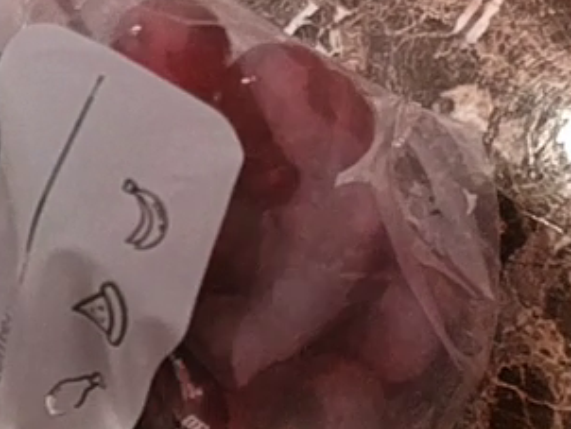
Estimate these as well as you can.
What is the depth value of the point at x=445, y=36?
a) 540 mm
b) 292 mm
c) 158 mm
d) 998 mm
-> c
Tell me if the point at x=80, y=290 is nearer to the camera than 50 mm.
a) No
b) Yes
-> a
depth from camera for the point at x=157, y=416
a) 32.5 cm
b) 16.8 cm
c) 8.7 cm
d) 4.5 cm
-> c
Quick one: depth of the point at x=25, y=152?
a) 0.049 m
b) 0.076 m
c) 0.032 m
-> b
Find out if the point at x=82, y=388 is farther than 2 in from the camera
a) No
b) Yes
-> b
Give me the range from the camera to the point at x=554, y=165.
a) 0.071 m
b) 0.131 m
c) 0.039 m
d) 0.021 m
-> b
